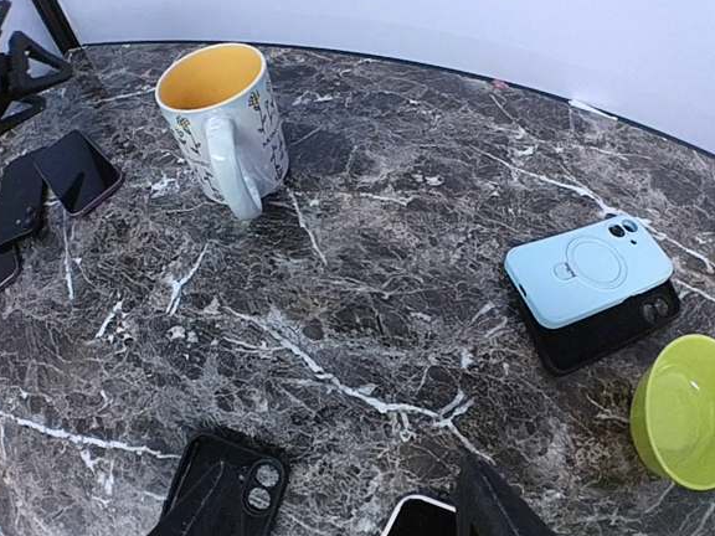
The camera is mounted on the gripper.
The nearer to the camera, of pixel (242, 183) and pixel (262, 158), is pixel (242, 183).
Between pixel (663, 130) and pixel (55, 477), the greater distance from the camera belongs to pixel (663, 130).
Seen from the camera, pixel (528, 298) lies at a depth of 29.9 centimetres.
In camera coordinates, pixel (230, 312) has a depth of 32.3 centimetres.
The 3D distance between pixel (528, 298) and pixel (242, 183) comes to 22.1 centimetres.
Looking through the camera, pixel (194, 222) is about 36.4 centimetres away.
